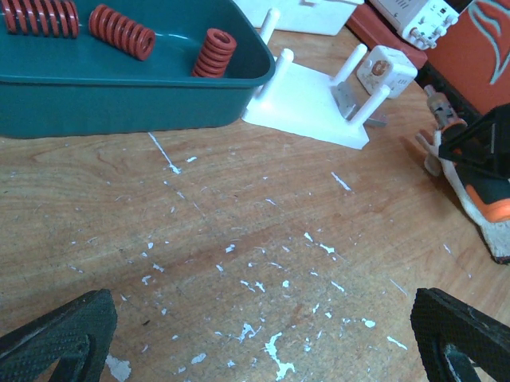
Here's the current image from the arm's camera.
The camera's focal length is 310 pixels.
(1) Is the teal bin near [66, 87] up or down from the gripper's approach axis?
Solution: Up
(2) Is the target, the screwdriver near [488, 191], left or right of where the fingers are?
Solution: Right
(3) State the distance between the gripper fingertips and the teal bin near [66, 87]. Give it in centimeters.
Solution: Roughly 17.5 cm
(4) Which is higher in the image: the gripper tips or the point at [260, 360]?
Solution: The gripper tips
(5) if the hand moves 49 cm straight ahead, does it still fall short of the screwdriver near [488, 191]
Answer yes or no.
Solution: No
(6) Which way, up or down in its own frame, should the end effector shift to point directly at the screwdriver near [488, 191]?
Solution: Down
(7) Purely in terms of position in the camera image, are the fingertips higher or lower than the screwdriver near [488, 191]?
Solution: Lower
